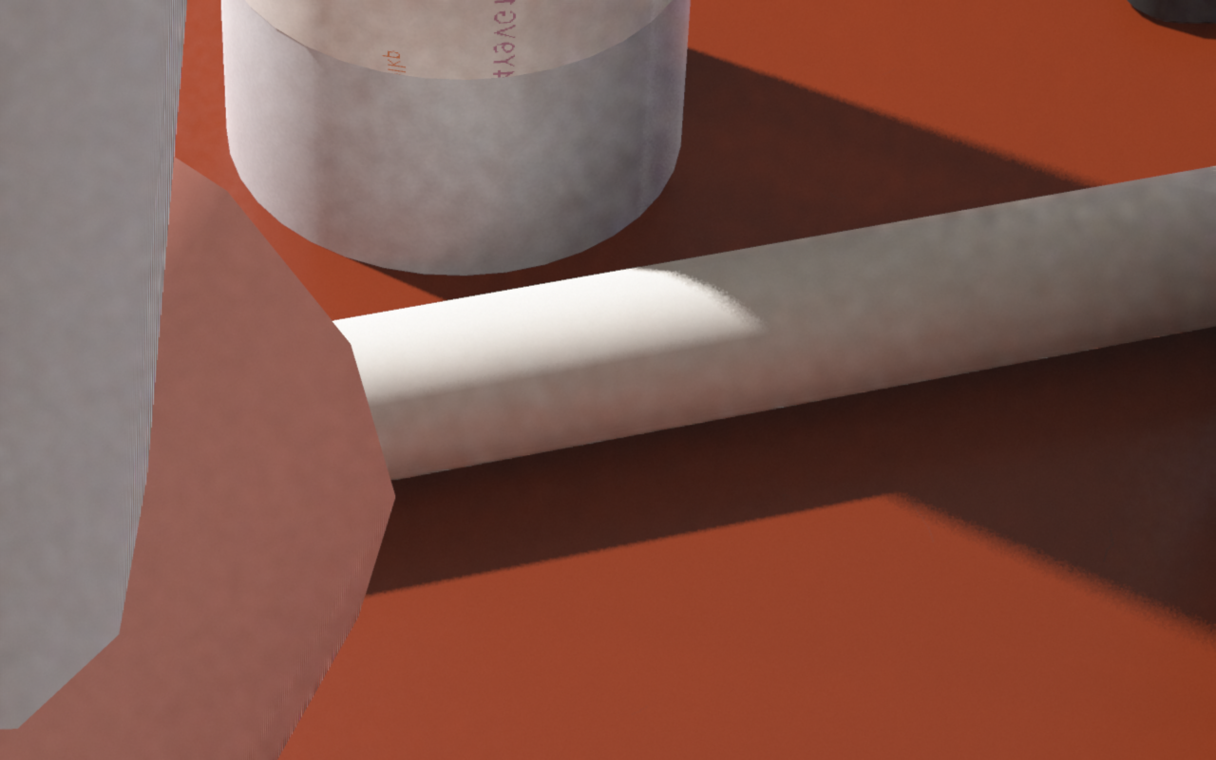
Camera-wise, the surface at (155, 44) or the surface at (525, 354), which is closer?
the surface at (155, 44)
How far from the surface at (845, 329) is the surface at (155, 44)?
29.5 cm
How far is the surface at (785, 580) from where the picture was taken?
53.6 cm
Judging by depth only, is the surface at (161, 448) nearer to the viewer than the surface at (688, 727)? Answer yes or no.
yes
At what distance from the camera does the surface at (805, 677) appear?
52.2 cm
